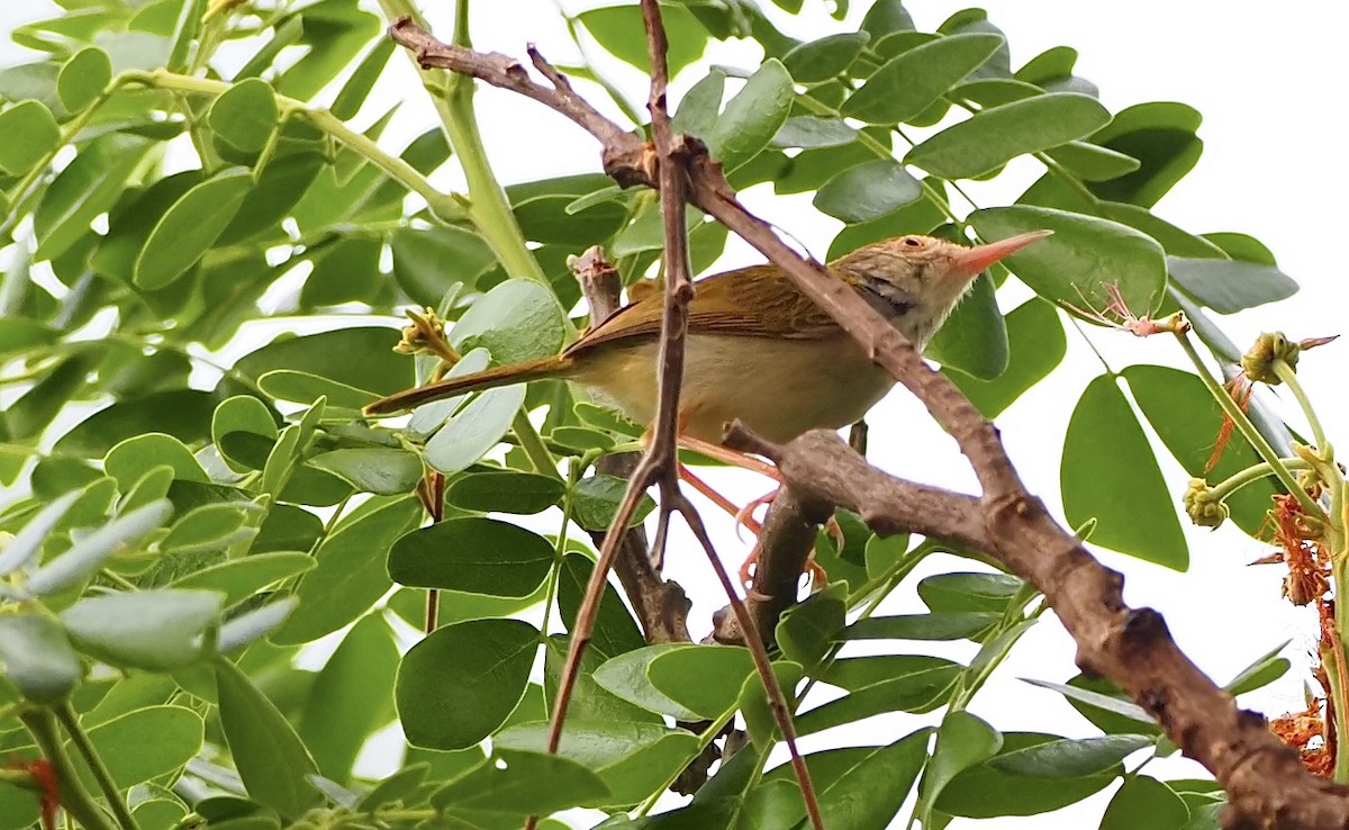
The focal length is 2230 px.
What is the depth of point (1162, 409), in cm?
33.2
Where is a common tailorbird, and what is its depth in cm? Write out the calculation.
Location: (760, 344)
Opposite edges: (365, 409), (1046, 231)
Size in pixels = √((1046 - 365)² + (409 - 231)²) = 704 px
Actual size ≈ 11.7 cm
Distance = focal length · actual size / size in pixels = 2230 · 11.7 / 704 = 37.1 cm
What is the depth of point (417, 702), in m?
0.29
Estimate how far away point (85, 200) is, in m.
0.35
